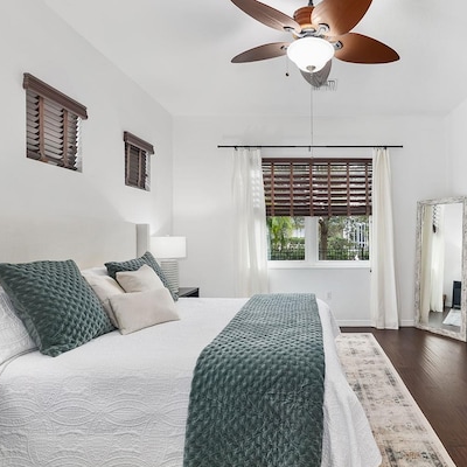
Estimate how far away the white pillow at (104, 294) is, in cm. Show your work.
Opposite edges: (82, 269), (119, 329)
Real size ≈ 41.4 cm
Size in the image = √((119 − 82)² + (329 − 269)²) = 70 px
Focal length ≈ 410 px
Depth = focal length × real size / size in the image = 410 × 41.4 / 70 = 242.5 cm
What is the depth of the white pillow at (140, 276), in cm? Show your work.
Opposite edges: (118, 284), (158, 275)
Real size ≈ 26.1 cm
Size in the image = √((158 − 118)² + (284 − 275)²) = 41 px
Depth = focal length × real size / size in the image = 410 × 26.1 / 41 = 261.0 cm
